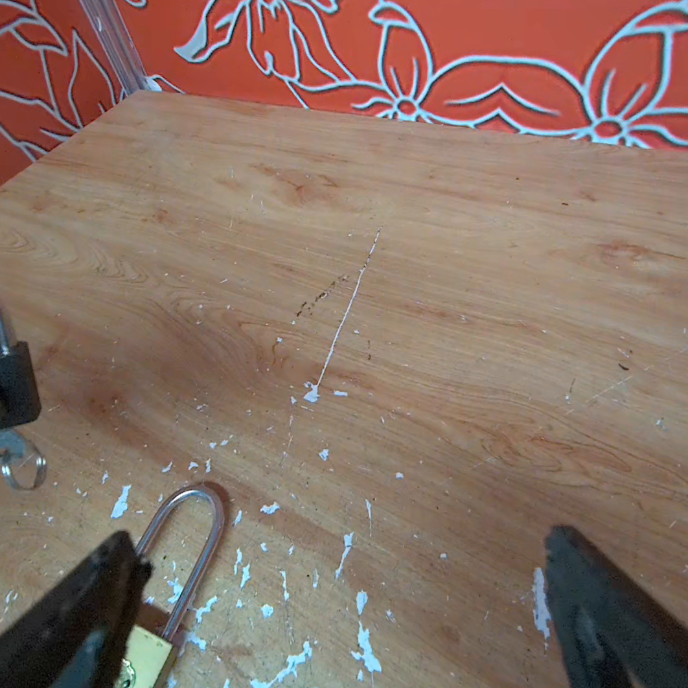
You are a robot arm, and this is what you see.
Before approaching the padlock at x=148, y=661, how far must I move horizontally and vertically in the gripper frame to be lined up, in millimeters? left by 95mm and down by 161mm
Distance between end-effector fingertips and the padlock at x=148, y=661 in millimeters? 196mm
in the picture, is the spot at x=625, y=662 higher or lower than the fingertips lower
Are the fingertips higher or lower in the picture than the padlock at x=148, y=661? higher
